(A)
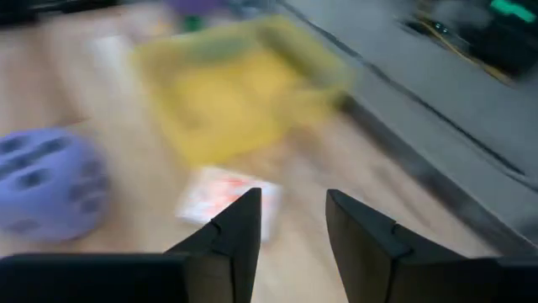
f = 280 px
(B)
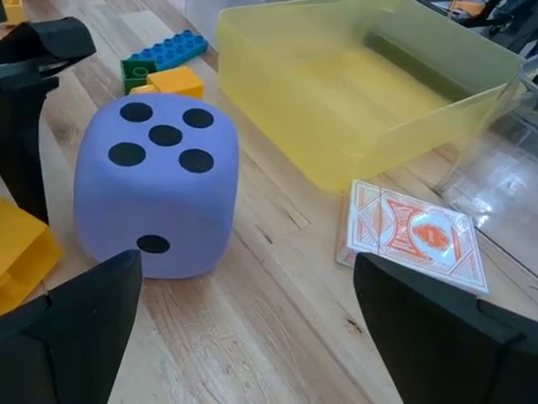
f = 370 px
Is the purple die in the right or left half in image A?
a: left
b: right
a
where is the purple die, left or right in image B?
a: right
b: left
b
